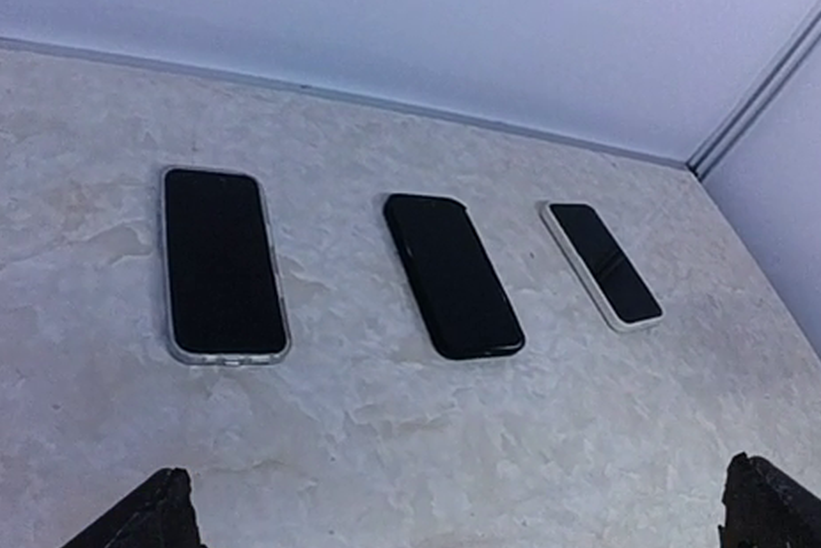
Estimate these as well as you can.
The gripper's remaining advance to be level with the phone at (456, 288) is 32.3 cm.
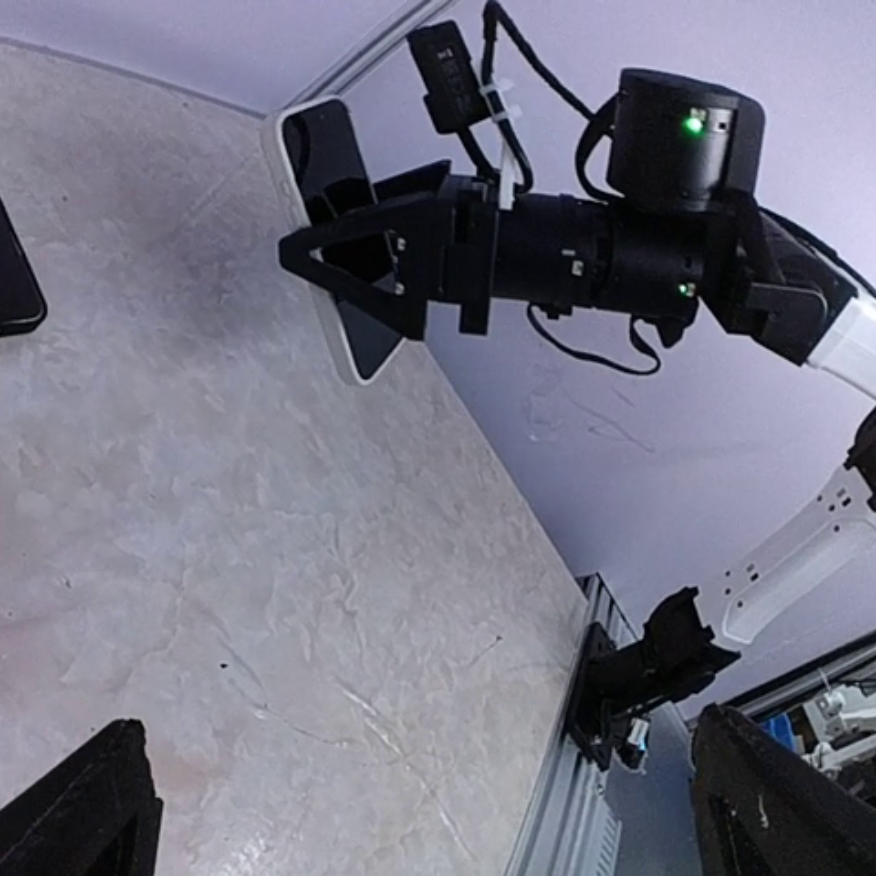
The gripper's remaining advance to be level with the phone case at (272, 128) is 24.3 cm.
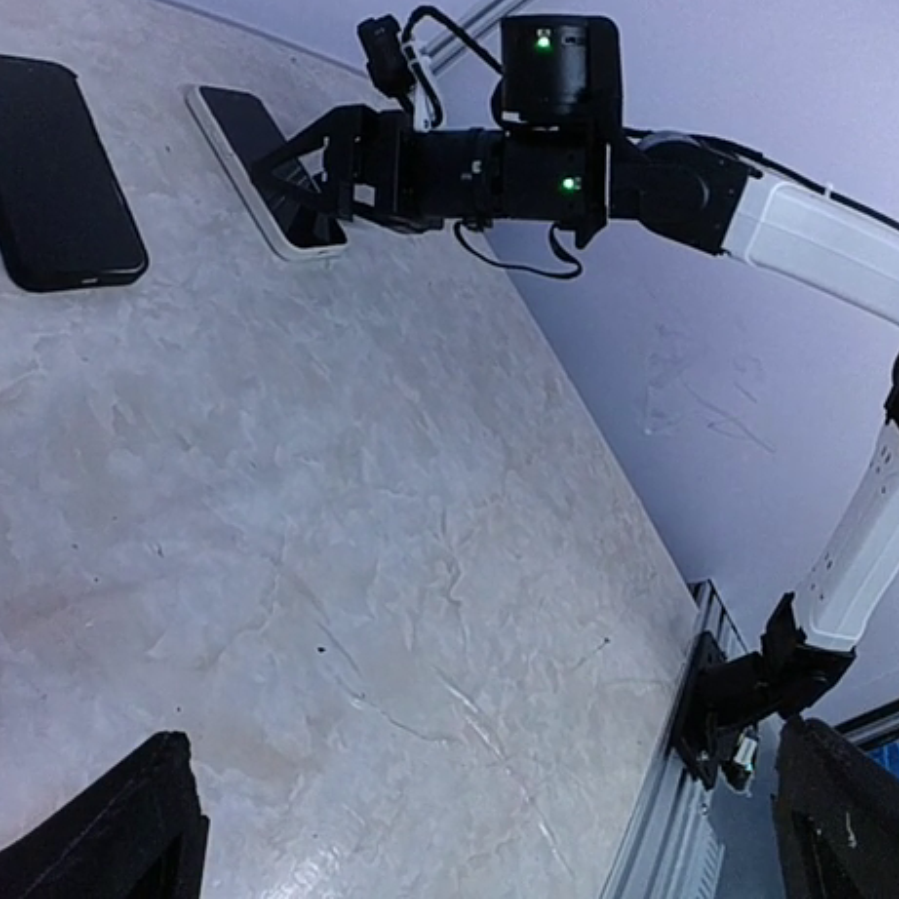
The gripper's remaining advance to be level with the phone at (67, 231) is 21.4 cm.
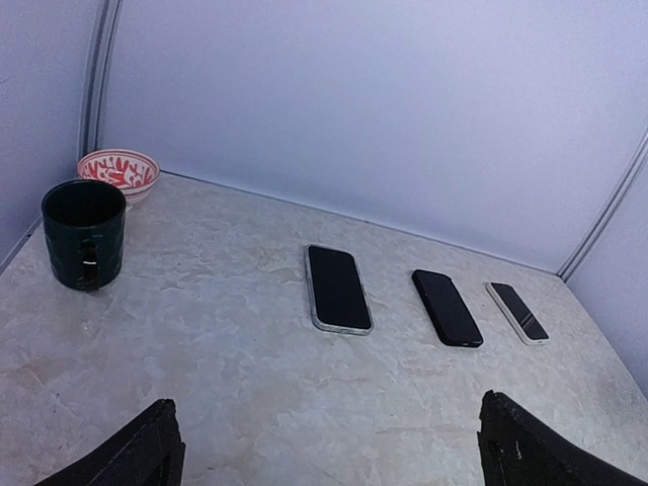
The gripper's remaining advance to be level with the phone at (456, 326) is 30.9 cm.
